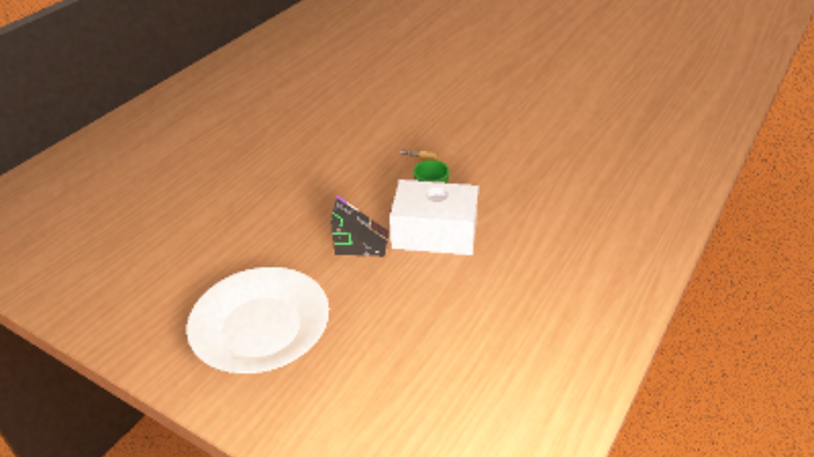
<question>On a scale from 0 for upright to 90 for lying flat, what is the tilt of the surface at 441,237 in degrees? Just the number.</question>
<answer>0</answer>
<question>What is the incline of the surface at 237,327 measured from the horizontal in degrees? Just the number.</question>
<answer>0</answer>
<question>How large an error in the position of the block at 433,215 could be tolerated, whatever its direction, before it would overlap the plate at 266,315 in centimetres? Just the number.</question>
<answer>11.4</answer>
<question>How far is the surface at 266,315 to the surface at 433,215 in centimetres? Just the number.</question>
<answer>22.8</answer>
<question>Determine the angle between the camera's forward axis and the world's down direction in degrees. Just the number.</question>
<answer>48</answer>
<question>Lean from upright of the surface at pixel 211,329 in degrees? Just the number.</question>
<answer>63</answer>
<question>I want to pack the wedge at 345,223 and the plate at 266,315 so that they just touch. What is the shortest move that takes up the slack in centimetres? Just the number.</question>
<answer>6.1</answer>
